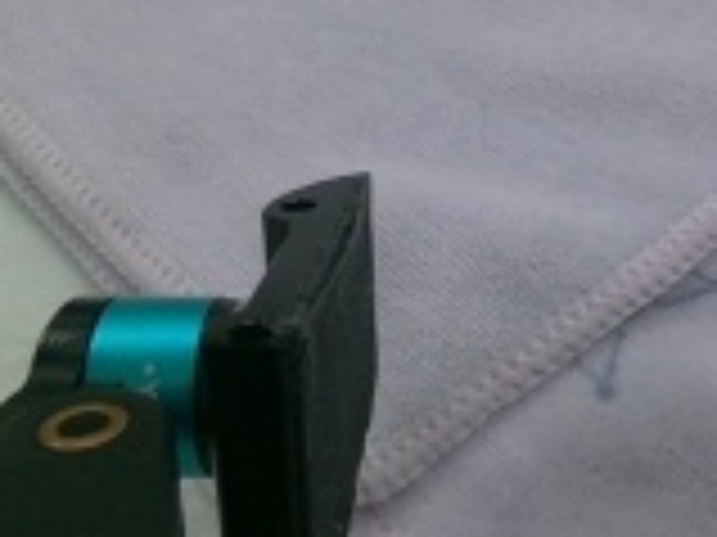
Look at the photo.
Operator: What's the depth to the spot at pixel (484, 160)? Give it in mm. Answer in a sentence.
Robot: The spot at pixel (484, 160) lies at roughly 167 millimetres from the camera.
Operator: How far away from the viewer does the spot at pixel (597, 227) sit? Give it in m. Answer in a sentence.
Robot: The camera is separated from the spot at pixel (597, 227) by 0.157 metres.
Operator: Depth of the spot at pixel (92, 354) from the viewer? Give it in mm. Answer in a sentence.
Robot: The camera is separated from the spot at pixel (92, 354) by 83 millimetres.
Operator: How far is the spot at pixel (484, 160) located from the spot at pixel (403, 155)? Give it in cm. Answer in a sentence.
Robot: A straight line from the spot at pixel (484, 160) to the spot at pixel (403, 155) would be 1.4 centimetres long.
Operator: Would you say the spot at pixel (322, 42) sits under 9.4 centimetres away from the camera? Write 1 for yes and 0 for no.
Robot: 0
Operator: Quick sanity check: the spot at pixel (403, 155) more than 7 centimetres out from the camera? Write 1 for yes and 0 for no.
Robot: 1
